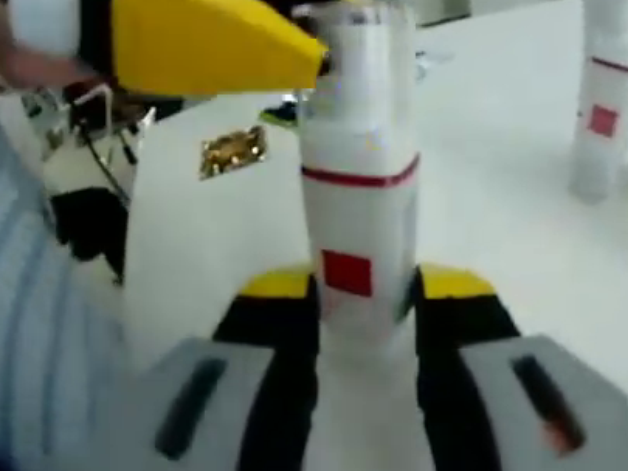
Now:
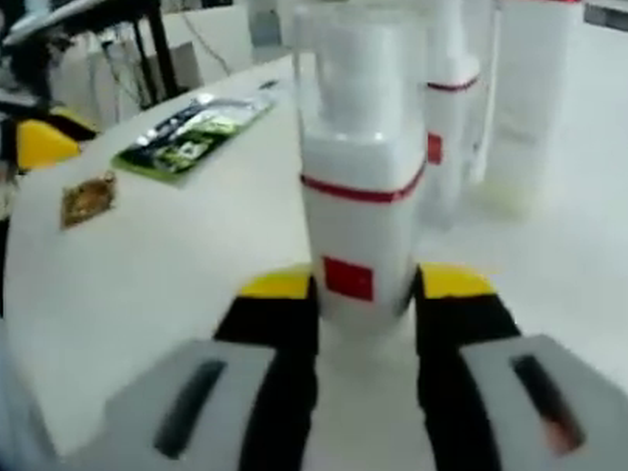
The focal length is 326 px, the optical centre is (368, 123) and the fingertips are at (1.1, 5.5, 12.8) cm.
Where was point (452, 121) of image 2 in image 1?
[625, 99]
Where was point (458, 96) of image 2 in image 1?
out of view
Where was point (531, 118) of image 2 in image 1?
out of view
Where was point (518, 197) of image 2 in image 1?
out of view
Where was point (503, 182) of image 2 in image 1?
out of view
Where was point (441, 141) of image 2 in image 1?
[615, 116]
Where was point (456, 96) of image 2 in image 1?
out of view
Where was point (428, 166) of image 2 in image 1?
[595, 138]
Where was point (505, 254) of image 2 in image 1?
out of view
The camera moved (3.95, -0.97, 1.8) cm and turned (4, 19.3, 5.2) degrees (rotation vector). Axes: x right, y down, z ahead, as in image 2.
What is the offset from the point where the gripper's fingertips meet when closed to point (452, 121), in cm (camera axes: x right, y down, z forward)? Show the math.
Match in image 1: (625, 99)
Lens distortion: too large to triangulate
Estimated depth ≈ 13.7 cm
Right of the camera = (x - centre x) * depth / focal length = (452 - 368) * 13.7 / 326 = 3.5 cm
Down from the camera = (y - centre y) * depth / focal length = (121 - 123) * 13.7 / 326 = -0.1 cm
Offset = (right, down, depth) - fingertips = (3.5, -0.1, 13.7) - (1.1, 5.5, 12.8) = (2.4, -5.6, 0.9) cm
Would closing now pinch that exact spot? no
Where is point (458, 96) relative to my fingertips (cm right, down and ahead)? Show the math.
Match in image 1: out of view, so can't triangulate
Estimated depth ≈ 13.3 cm
Right of the camera = (x - centre x) * depth / focal length = (458 - 368) * 13.3 / 326 = 3.7 cm
Down from the camera = (y - centre y) * depth / focal length = (96 - 123) * 13.3 / 326 = -1.1 cm
Offset = (right, down, depth) - fingertips = (3.7, -1.1, 13.3) - (1.1, 5.5, 12.8) = (2.6, -6.6, 0.5) cm
Would closing now pinch that exact spot? no
